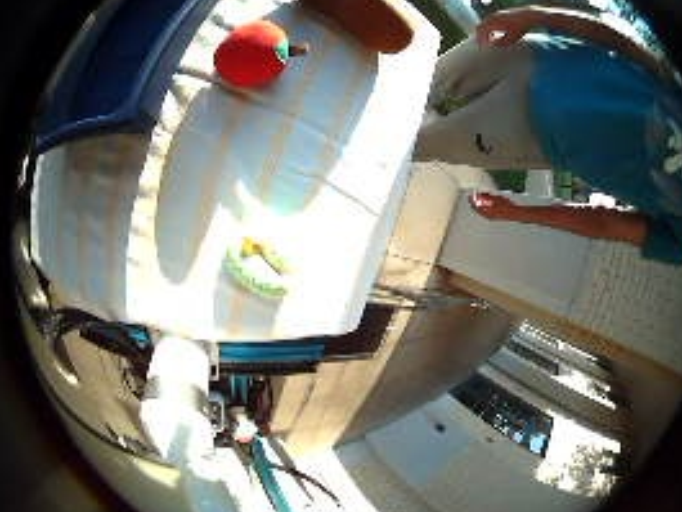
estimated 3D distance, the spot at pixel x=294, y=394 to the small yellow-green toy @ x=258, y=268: 164 centimeters
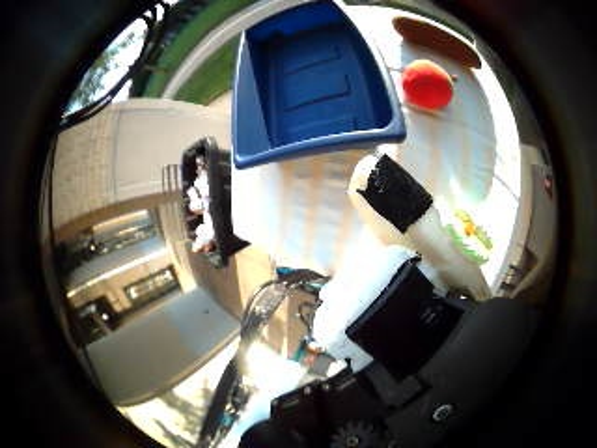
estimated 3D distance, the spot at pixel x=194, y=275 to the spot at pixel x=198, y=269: 63 centimeters
